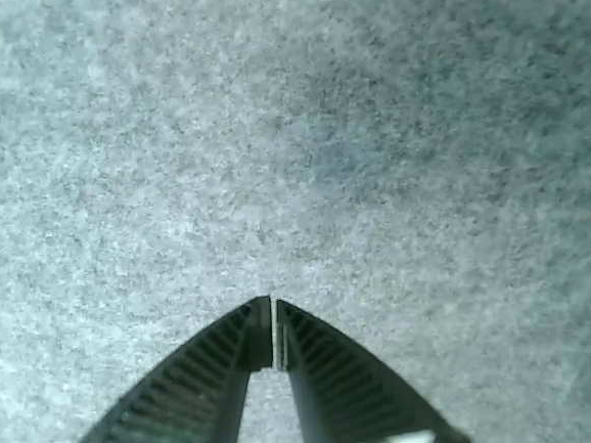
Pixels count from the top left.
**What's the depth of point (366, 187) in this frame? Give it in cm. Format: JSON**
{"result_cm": 15.9}

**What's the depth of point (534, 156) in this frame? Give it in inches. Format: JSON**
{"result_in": 6.1}

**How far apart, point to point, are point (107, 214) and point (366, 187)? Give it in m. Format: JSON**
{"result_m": 0.092}

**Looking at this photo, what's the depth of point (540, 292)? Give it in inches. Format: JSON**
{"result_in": 6.7}

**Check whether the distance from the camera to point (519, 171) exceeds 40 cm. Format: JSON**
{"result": false}

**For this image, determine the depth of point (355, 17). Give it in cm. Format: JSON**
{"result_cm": 14.1}

